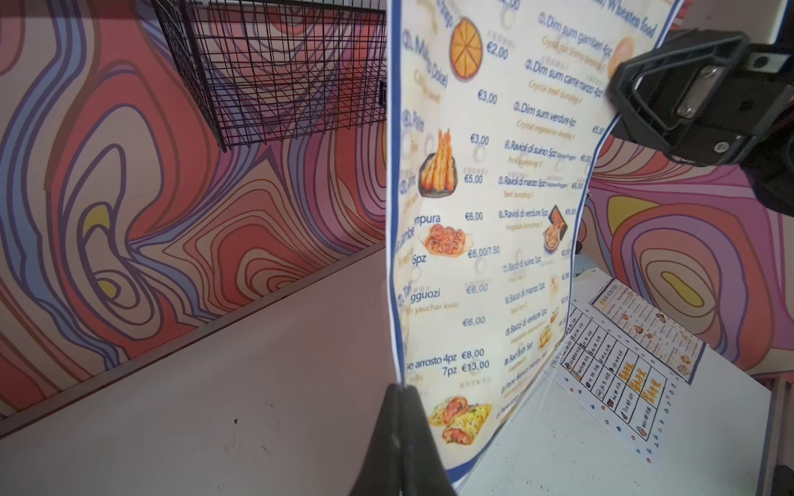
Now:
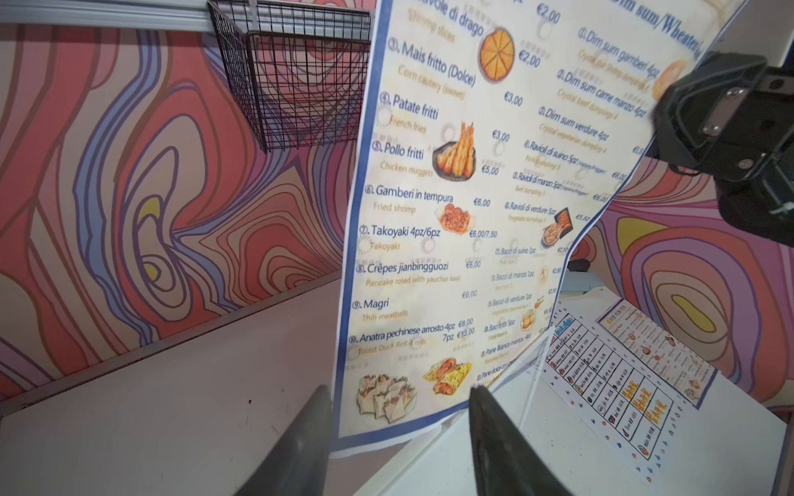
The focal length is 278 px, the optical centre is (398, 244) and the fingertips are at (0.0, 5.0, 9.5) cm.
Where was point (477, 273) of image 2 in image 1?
[485, 298]
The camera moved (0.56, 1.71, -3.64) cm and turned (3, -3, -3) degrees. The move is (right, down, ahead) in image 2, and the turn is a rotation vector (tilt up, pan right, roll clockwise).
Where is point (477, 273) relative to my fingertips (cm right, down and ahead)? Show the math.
In image 1: (485, 298)
Lens distortion: small
With the camera's turn undone = (485, 298) rotated by (-3, 3, 3) degrees = (499, 319)
Shift in y = 319 - 273 = 46 px
Pixels from centre = 319 - 244 = 75 px
Depth = (focal length × move down - pixels from centre × move ahead) / shift = (278 × 1.71 - 75 × (-3.64)) / 46 = (475.38 - (-273)) / 46 = 748.38 / 46 = 16.3 cm
Right of the camera = (x - centre x) × depth / focal length = (477 - 398) × 16.3 / 278 = 4.6 cm
Down from the camera = (y - centre y) × depth / focal length = (273 - 244) × 16.3 / 278 = 1.7 cm
From the fingertips = (right, down, depth) - fingertips = (4.6, 1.7, 16.3) - (0.0, 5.0, 9.5) = (4.6, -3.3, 6.8) cm
Between the fingers? no
